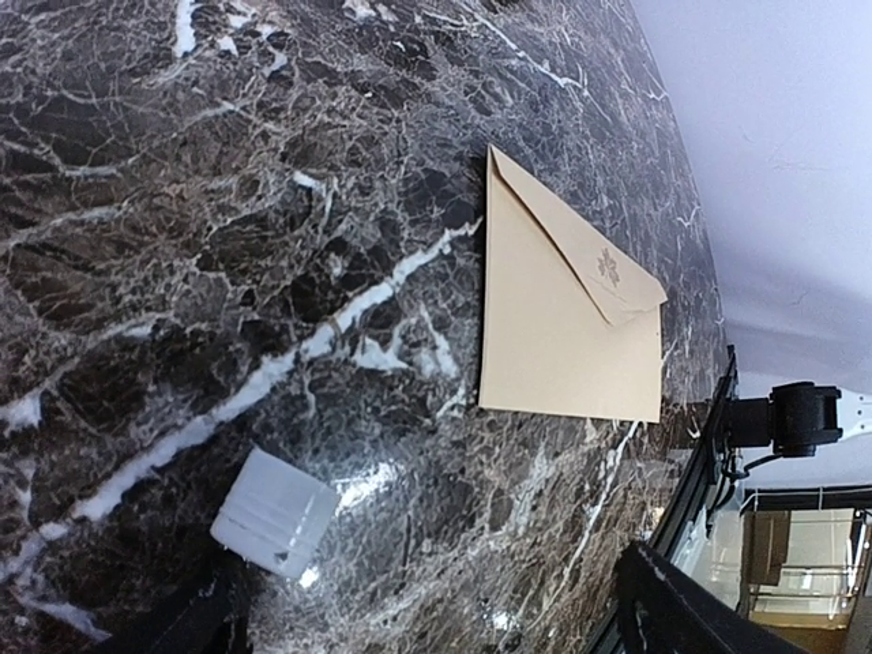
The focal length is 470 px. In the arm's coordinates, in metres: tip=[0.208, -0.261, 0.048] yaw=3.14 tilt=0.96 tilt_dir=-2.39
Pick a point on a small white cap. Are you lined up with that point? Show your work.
Small white cap: pixel (277, 511)
Going straight down, the gripper lands at: (335, 543)
Offset right in the picture: about -0.027 m
Offset up in the picture: about 0.016 m
Picture right, in the arm's axes = (cos(yaw), sin(yaw)) = (cos(3.14), sin(3.14)) = (-1.000, 0.002)
Picture up, in the arm's axes = (-sin(yaw), cos(yaw)) = (-0.002, -1.000)
Move = offset right * picture right + offset up * picture up = -0.027 * (-1.000, 0.002) + 0.016 * (-0.002, -1.000) = (0.027, -0.016) m
Target = tip + move = (0.208, -0.261) + (0.027, -0.016) = (0.235, -0.277) m
Distance to move = sqrt(0.027^2 + (-0.016)^2) = 0.031 m
Lined up (within 0.02 m)? 0.031 >= 0.02, so no
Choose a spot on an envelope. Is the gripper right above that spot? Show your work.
Envelope: pixel (574, 348)
Going straight down, the gripper lands at: (335, 543)
Offset right in the picture: about 0.131 m
Offset up in the picture: about 0.064 m
Picture right, in the arm's axes = (cos(yaw), sin(yaw)) = (cos(3.14), sin(3.14)) = (-1.000, 0.002)
Picture up, in the arm's axes = (-sin(yaw), cos(yaw)) = (-0.002, -1.000)
Move = offset right * picture right + offset up * picture up = 0.131 * (-1.000, 0.002) + 0.064 * (-0.002, -1.000) = (-0.131, -0.064) m
Target = tip + move = (0.208, -0.261) + (-0.131, -0.064) = (0.077, -0.325) m
Distance to move = sqrt((-0.131)^2 + (-0.064)^2) = 0.146 m
Lined up (within 0.02 m)? 0.146 >= 0.02, so no
